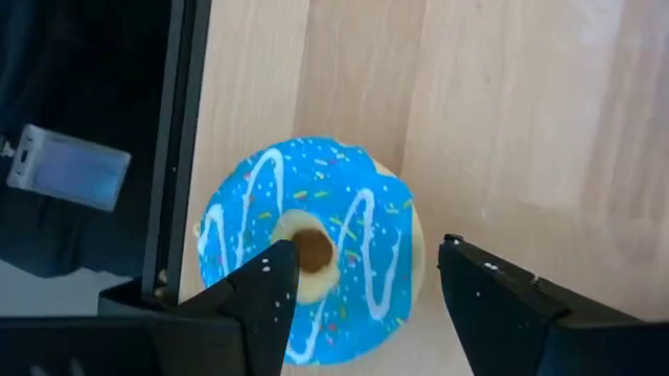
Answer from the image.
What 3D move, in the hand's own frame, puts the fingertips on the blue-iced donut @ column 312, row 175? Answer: Left by 1.9 cm, up by 2.1 cm, forward by 1.0 cm
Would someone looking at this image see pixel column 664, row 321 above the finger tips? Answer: No
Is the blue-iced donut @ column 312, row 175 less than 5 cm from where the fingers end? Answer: Yes
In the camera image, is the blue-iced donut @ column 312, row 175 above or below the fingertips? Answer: Above
